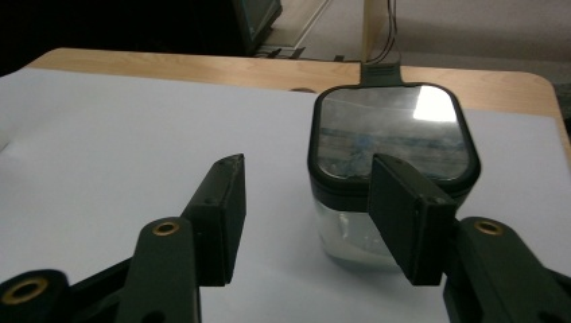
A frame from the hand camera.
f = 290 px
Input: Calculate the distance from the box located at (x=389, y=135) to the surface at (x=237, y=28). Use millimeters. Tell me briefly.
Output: I'd say 1499 millimetres.
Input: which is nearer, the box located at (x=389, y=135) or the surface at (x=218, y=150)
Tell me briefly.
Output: It's the box located at (x=389, y=135).
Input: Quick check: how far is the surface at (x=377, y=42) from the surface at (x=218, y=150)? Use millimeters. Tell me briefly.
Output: That's roughly 1515 millimetres.
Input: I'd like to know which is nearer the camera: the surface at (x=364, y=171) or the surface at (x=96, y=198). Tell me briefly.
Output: Should be the surface at (x=364, y=171).
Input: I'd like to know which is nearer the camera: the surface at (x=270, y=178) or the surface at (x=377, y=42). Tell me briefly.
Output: Looks like the surface at (x=270, y=178).
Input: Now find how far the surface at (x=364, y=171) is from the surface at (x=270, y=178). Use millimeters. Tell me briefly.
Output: Best guess: 130 millimetres.
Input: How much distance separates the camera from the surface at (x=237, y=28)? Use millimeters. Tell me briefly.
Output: 1458 millimetres.
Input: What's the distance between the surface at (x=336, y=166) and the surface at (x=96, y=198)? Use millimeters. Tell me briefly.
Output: roughly 241 millimetres
